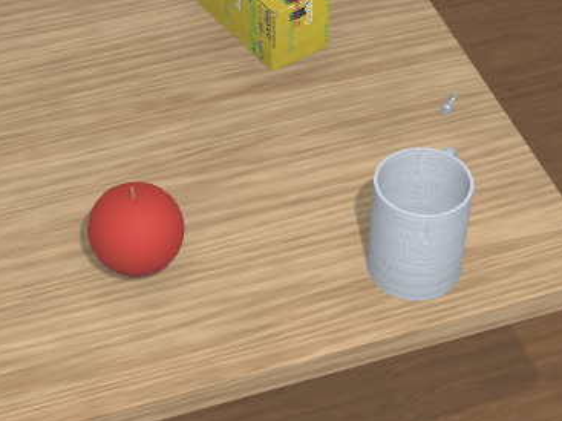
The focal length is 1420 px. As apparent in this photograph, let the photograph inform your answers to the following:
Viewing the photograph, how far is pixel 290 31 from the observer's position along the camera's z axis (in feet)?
4.385

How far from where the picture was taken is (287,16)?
132.1cm

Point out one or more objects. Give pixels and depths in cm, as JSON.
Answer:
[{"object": "mug", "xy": [418, 241], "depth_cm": 110.7}]

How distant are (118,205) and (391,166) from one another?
219 millimetres

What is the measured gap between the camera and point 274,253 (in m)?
1.193

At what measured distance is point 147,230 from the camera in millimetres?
1125

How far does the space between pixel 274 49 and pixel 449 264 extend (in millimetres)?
313

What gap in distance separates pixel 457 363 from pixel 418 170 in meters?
0.850

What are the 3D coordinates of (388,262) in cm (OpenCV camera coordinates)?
(8.6, 4.2, 113.9)

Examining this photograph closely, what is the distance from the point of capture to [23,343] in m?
1.124

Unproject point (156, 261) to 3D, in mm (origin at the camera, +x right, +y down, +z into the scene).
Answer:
(-99, 40, 1139)

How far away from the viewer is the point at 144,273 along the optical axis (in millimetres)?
1147

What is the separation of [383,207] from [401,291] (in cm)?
8.6

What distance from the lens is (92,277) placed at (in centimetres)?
117.3

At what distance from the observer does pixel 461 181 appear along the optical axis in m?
1.137
